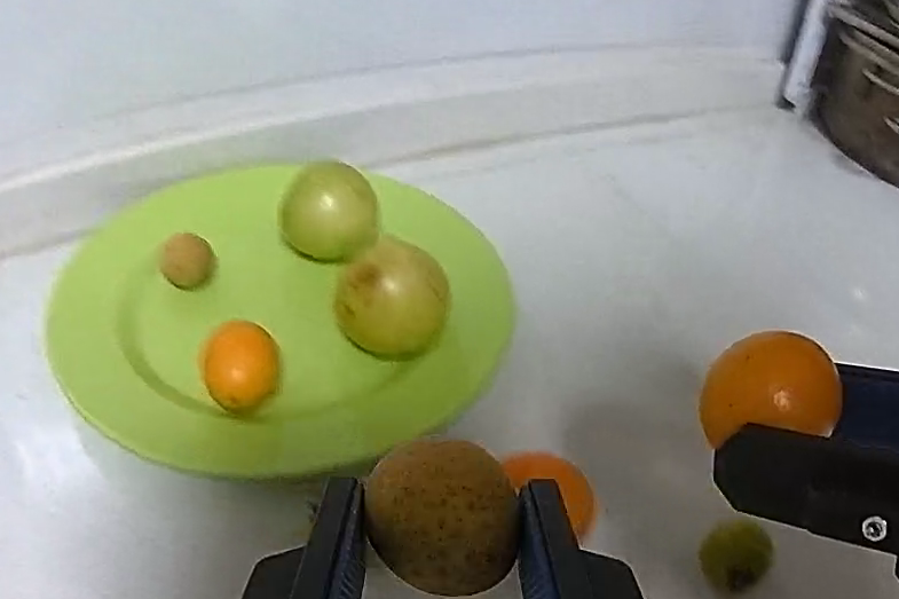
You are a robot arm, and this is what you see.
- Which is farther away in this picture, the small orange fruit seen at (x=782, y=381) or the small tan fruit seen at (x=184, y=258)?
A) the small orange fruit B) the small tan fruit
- B
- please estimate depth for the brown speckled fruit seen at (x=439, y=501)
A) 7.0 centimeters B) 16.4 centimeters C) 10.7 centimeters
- C
